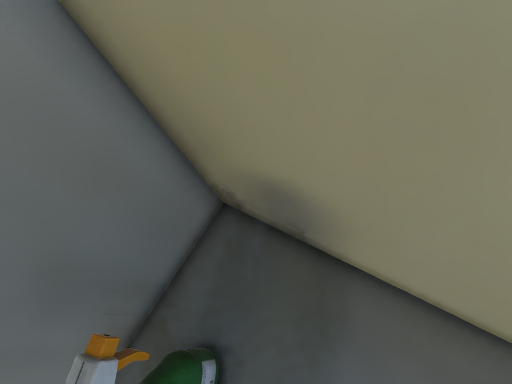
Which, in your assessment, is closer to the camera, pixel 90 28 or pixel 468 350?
pixel 90 28

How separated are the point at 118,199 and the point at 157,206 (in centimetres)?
6.2

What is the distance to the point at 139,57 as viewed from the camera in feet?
0.670

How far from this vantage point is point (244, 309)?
39.5cm

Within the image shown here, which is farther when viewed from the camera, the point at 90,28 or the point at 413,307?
the point at 413,307

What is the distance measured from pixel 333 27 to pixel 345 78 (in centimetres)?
2.4

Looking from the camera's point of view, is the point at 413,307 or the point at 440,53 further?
the point at 413,307

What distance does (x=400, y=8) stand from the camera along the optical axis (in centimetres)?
8.7

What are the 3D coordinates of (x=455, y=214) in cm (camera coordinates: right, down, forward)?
(12.3, 1.4, 16.1)

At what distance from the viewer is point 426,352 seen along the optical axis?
0.320 m

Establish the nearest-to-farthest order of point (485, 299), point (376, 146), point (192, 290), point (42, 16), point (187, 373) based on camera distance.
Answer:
point (376, 146) < point (42, 16) < point (485, 299) < point (187, 373) < point (192, 290)

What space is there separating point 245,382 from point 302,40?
40.2cm

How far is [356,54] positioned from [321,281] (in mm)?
342

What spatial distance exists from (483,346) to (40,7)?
0.545 meters

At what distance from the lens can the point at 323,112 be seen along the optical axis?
147mm

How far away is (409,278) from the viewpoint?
303 mm

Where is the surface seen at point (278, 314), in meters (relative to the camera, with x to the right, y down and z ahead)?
(0.033, 0.178, 0.380)

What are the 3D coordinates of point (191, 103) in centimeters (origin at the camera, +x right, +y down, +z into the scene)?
(-5.5, -7.6, 22.3)

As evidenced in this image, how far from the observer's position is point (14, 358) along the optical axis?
0.269 meters

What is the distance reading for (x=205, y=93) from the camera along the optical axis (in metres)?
0.197

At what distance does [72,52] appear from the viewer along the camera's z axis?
0.215 metres

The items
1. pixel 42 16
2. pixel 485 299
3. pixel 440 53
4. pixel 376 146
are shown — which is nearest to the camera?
pixel 440 53

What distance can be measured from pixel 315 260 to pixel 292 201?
0.154m
